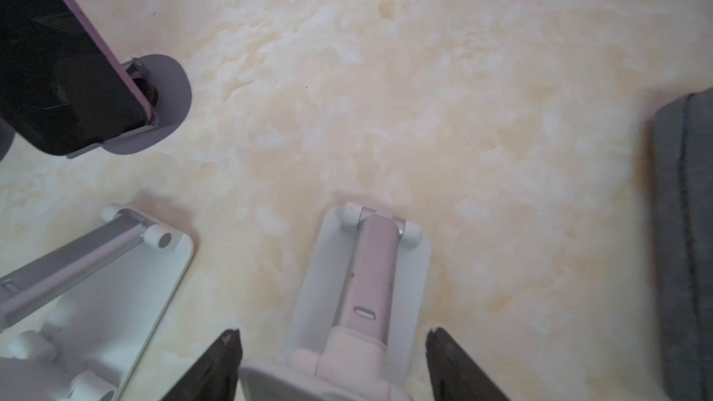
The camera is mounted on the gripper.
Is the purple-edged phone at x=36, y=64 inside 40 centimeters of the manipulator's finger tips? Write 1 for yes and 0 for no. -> 1
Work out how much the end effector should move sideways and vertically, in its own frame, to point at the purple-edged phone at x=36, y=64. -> left by 15.0 centimeters and up by 8.2 centimeters
